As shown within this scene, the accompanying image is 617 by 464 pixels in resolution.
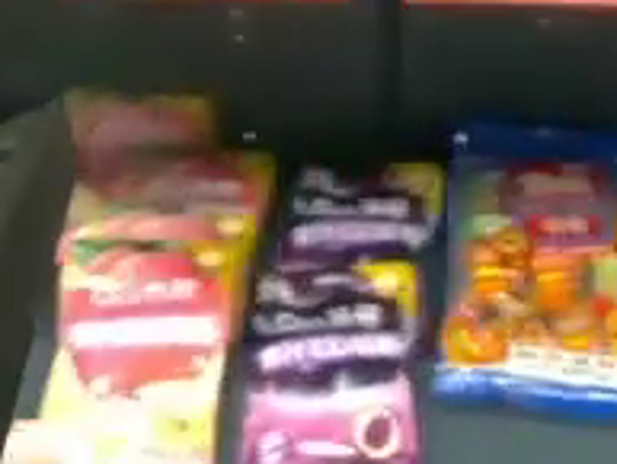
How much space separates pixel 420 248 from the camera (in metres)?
0.714

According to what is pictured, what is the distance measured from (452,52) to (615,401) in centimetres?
26.9

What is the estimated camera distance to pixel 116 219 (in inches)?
28.87

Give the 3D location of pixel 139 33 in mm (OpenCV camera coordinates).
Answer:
(-116, -139, 736)

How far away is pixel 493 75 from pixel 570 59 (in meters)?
0.056

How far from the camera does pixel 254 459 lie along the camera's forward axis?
628 mm

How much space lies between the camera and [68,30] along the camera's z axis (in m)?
0.738

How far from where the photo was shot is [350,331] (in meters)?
0.677

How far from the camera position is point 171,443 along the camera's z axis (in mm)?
635

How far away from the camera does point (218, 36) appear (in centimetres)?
73.3

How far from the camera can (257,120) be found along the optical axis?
78.9 centimetres

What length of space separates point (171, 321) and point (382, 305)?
0.137m

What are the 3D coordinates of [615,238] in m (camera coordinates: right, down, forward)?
(0.212, 0.005, 0.692)

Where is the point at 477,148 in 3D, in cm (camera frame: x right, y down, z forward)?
(12.6, -6.0, 74.7)

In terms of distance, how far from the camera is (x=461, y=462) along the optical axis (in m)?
0.624
